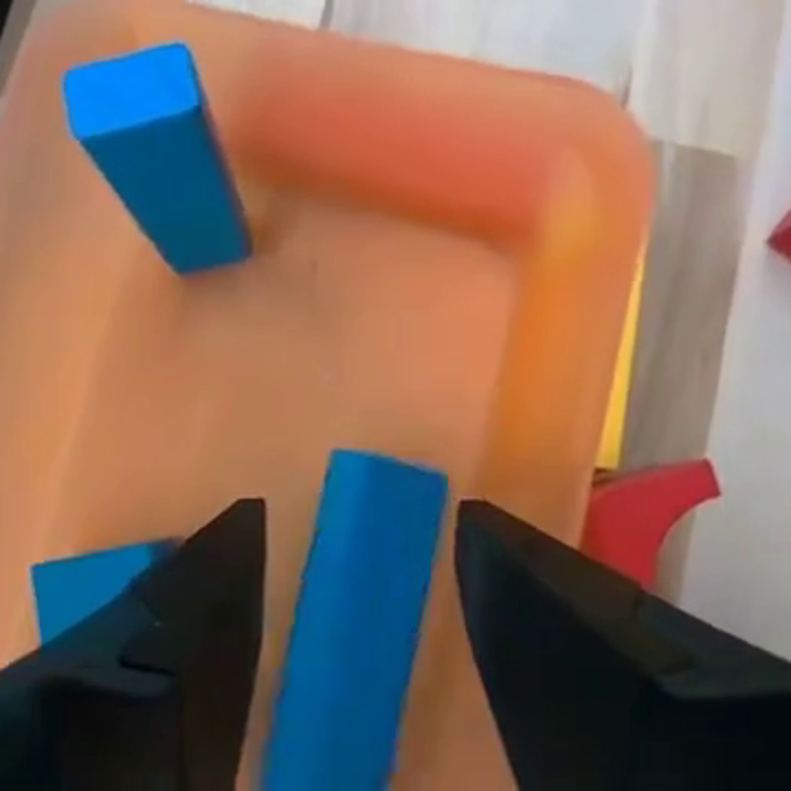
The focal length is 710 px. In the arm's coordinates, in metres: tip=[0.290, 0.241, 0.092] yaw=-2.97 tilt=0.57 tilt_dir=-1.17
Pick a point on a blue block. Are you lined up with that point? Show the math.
Blue block: at (354, 594)
Where the gripper would land: (364, 528)
Offset right in the picture ≈ -0.003 m
Offset up in the picture ≈ -0.011 m
Picture right, in the arm's axes = (cos(yaw), sin(yaw)) = (cos(-2.97), sin(-2.97)) = (-0.985, -0.171)
Picture up, in the arm's axes = (-sin(yaw), cos(yaw)) = (0.171, -0.985)
Move = offset right × picture right + offset up × picture up = -0.003 × (-0.985, -0.171) + (-0.011) × (0.171, -0.985) = (0.001, 0.011) m
Goal = tip + move = (0.290, 0.241) + (0.001, 0.011) = (0.291, 0.252) m
Length of the move = √(0.001² + 0.011²) = 0.011 m
Lined up (within 0.02 m)? 0.011 < 0.02, so yes
